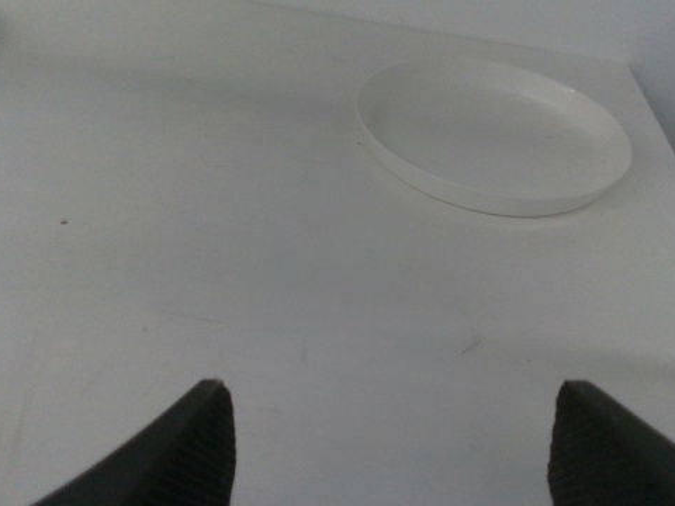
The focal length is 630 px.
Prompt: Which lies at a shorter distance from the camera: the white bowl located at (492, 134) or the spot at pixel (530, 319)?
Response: spot at pixel (530, 319)

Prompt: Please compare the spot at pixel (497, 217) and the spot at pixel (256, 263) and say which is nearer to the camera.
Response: spot at pixel (256, 263)

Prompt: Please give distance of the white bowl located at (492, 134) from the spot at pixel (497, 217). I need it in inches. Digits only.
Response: 3.9

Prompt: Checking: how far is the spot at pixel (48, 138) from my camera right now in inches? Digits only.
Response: 15.2

